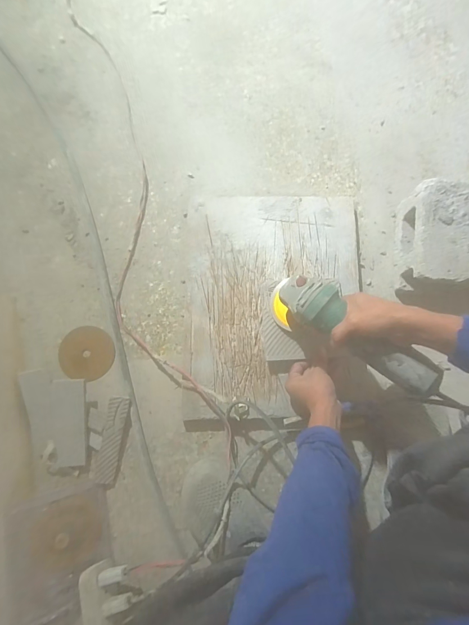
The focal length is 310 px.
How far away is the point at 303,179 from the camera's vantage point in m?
0.668

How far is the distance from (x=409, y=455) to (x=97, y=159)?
76.2cm

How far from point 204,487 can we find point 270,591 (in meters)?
0.253

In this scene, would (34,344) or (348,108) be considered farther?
(348,108)

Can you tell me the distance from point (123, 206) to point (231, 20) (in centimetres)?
52.8

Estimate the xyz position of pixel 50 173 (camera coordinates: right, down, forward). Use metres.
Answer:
(-0.388, -0.294, 0.663)

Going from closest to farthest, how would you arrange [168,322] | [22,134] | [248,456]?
[248,456] → [168,322] → [22,134]

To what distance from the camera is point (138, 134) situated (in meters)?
0.682

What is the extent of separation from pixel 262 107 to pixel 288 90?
7.5 cm

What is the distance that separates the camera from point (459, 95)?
713mm

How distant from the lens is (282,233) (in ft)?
2.036

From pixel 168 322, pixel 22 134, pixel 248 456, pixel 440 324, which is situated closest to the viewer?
pixel 440 324

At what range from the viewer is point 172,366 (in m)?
0.559

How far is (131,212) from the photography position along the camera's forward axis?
64.6 centimetres

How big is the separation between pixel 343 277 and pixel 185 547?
1.828 feet

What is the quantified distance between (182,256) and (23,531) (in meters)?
0.532

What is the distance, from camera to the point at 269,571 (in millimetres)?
295

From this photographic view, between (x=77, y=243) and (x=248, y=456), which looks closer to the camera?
(x=248, y=456)

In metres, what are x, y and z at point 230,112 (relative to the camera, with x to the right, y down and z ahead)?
(-0.009, -0.443, 0.697)

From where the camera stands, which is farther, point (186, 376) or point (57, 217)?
point (57, 217)

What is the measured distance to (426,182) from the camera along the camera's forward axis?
572 mm

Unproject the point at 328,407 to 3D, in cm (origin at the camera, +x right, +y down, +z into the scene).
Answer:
(14.0, 14.1, 46.7)

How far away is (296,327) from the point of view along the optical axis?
559mm
